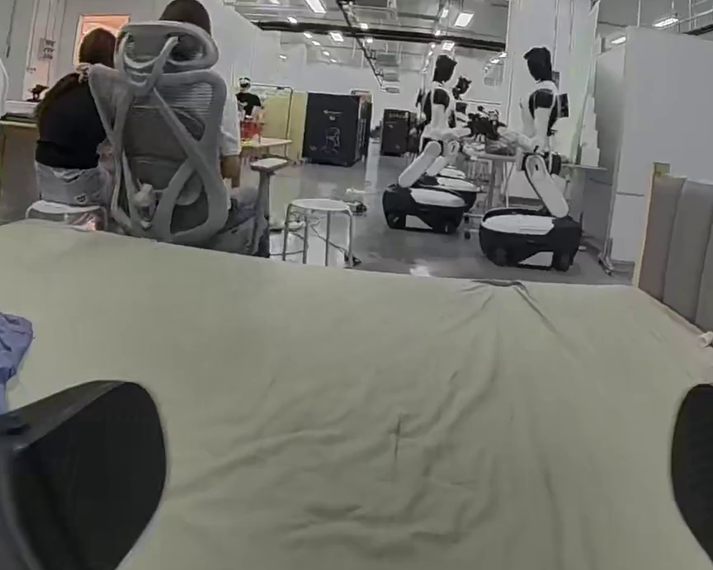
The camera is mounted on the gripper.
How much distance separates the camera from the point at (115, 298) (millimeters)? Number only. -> 941
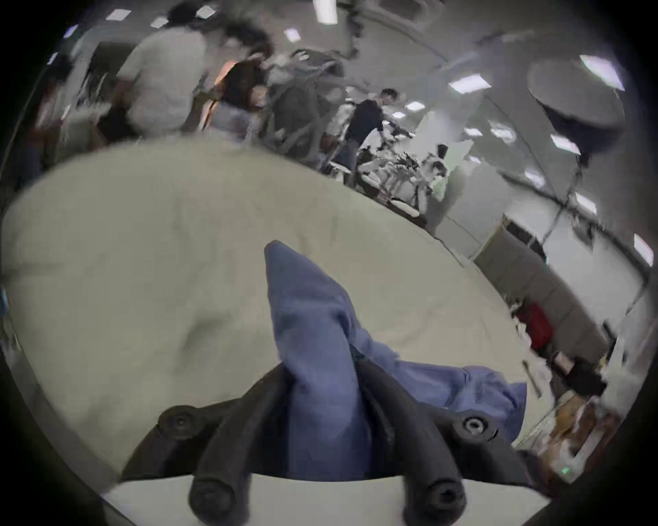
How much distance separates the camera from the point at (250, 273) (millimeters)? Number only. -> 243
